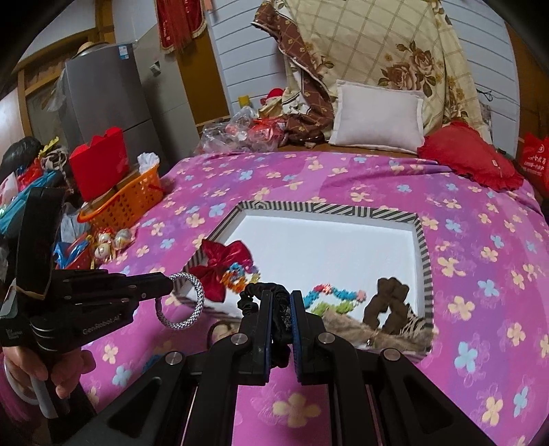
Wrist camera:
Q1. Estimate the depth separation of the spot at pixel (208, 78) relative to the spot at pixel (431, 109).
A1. 0.394 metres.

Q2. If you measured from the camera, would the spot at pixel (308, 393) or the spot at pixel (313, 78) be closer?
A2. The spot at pixel (308, 393).

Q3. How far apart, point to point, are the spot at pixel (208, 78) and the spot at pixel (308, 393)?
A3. 1.553 metres.

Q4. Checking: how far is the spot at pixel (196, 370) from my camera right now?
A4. 0.064 metres.

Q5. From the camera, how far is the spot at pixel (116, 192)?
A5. 0.495 metres.

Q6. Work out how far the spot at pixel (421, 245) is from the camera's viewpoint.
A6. 0.248 metres.

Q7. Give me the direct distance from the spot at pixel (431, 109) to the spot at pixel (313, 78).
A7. 0.554 metres.

